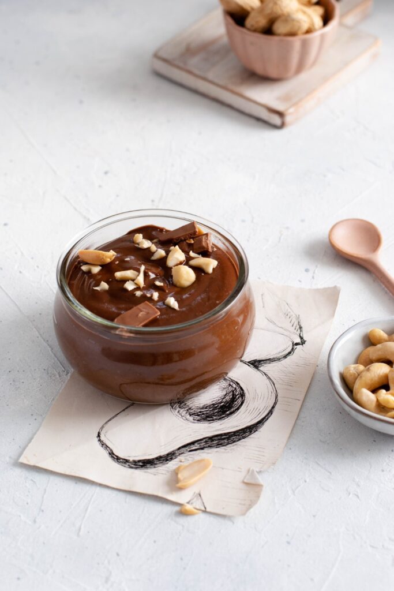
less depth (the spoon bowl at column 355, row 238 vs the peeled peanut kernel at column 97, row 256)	the peeled peanut kernel
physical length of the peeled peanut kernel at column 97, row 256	0.6 in
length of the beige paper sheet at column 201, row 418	5.8 in
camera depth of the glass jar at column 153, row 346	18.0 in
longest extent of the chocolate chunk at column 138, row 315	0.8 in
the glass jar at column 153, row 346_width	3.4 in
